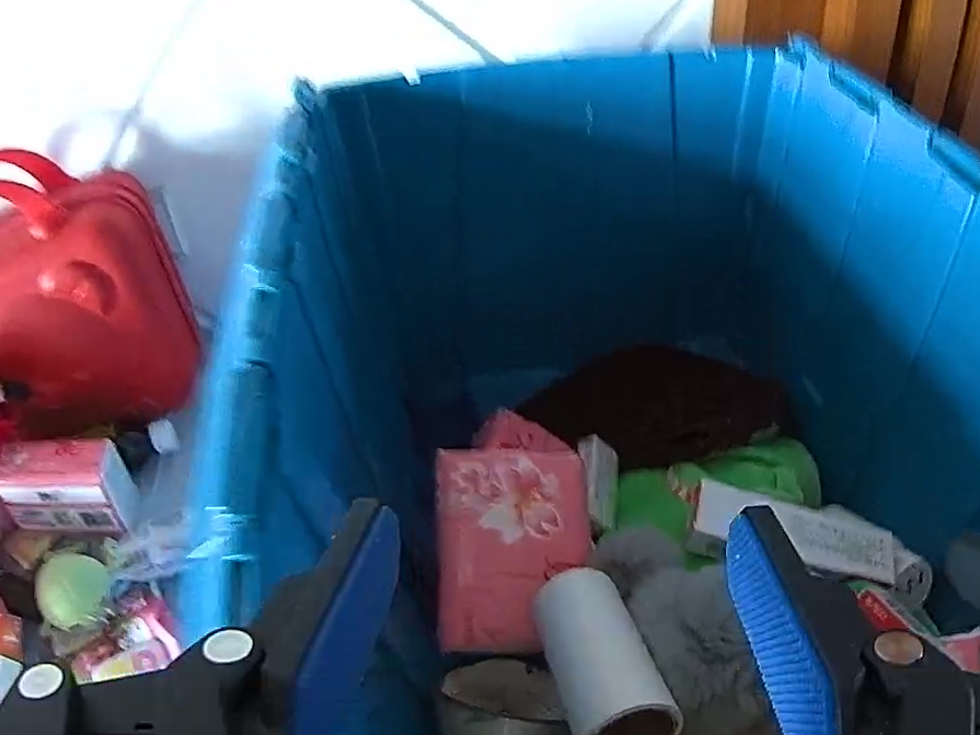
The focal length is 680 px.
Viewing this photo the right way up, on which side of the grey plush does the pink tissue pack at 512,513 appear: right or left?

left

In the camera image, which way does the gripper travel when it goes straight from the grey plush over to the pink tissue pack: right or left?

left

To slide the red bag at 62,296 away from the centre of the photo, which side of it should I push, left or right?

right

